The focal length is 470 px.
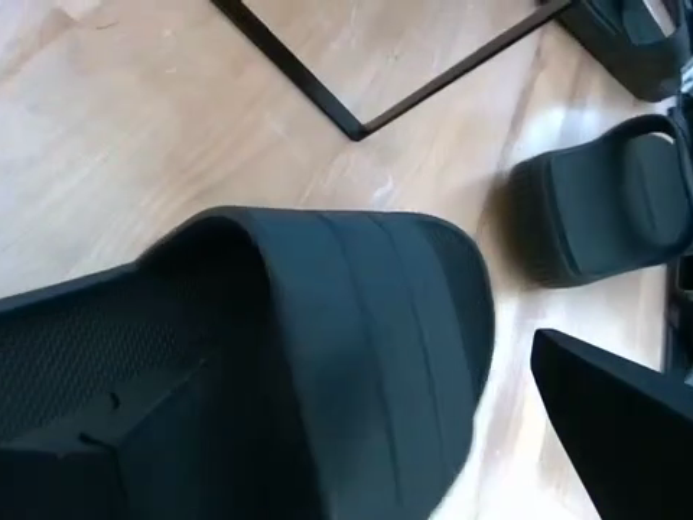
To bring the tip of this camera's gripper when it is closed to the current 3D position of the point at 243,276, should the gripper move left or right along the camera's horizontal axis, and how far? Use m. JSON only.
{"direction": "left", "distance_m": 0.046}

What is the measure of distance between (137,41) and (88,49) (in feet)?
0.06

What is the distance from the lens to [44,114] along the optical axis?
146 millimetres

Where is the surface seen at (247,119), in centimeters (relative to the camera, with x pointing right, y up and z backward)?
(-4.1, 5.8, -19.1)

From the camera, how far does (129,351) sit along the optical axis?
0.14 meters

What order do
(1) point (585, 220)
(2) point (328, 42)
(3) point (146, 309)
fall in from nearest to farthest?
(3) point (146, 309)
(2) point (328, 42)
(1) point (585, 220)

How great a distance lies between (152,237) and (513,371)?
0.680 feet

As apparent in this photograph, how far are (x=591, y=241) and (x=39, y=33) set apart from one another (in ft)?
0.98

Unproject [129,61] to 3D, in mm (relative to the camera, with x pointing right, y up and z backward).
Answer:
(-78, 71, -166)

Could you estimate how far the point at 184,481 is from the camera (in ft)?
0.26

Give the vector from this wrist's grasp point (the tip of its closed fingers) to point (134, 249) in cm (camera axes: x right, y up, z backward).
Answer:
(-7.9, 2.4, -4.5)

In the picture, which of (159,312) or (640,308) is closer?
(159,312)

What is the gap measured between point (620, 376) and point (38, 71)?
17.9 centimetres

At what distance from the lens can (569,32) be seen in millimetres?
408

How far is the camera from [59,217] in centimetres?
14.3

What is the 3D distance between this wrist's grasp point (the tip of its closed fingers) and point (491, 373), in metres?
0.17

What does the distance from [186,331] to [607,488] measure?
0.12 m

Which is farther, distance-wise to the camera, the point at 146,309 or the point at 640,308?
the point at 640,308

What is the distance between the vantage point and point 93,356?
0.450 feet

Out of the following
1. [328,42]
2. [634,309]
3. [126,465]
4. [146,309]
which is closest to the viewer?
[126,465]

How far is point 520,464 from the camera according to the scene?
0.837ft

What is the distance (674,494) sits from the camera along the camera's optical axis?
6.7cm

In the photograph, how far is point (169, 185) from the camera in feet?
0.55

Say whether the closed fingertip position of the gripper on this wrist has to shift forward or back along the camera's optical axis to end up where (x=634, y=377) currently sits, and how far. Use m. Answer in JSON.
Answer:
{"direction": "back", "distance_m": 0.030}

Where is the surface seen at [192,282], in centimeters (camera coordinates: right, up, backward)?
(-5.2, -0.8, -15.9)

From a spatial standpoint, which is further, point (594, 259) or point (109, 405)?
point (594, 259)

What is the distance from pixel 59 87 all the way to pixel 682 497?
0.19 m
